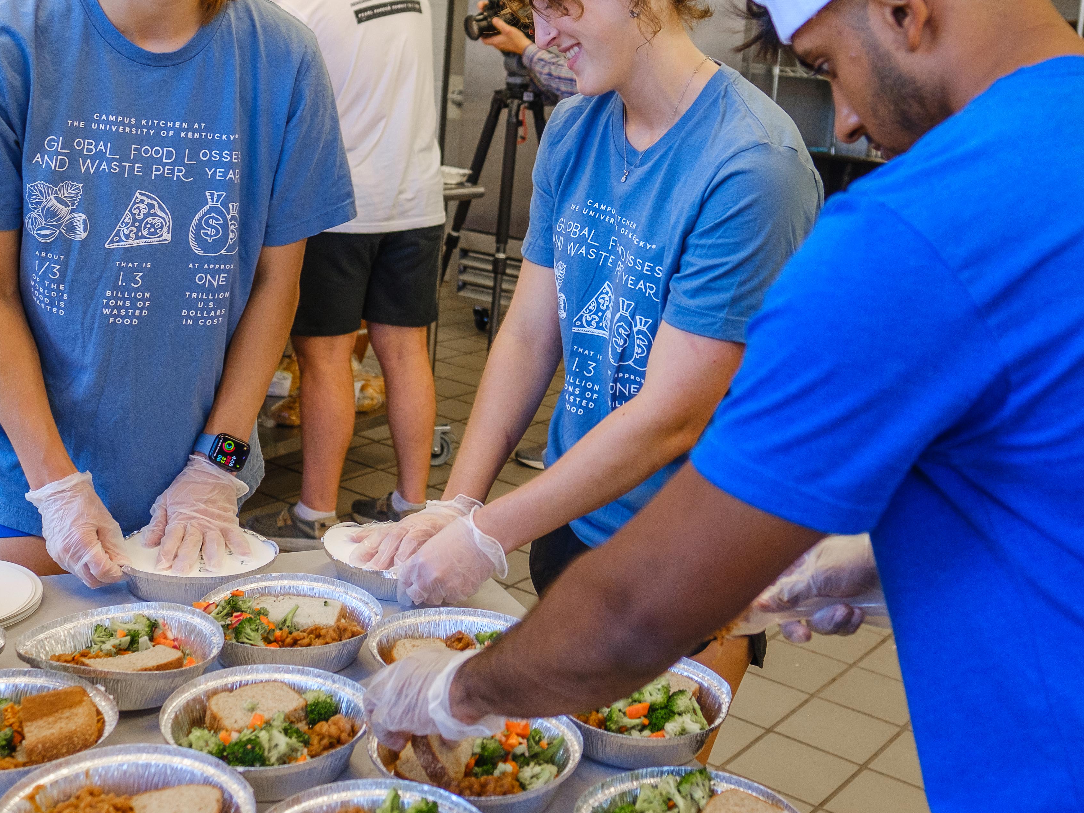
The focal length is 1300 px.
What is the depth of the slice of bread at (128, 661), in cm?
130.8
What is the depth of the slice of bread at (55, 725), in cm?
119.2
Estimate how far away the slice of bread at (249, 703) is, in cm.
126.2
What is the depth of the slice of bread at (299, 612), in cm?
149.4
